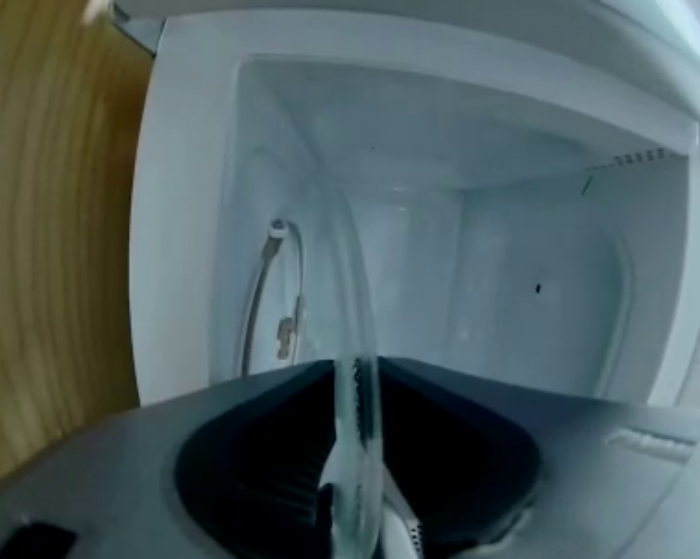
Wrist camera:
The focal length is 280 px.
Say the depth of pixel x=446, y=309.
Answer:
10.2in
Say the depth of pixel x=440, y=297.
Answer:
10.1in
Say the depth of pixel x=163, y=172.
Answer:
2.4in
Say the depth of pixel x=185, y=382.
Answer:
3.5in
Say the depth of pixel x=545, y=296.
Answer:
6.7in
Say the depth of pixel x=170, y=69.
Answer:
2.1in
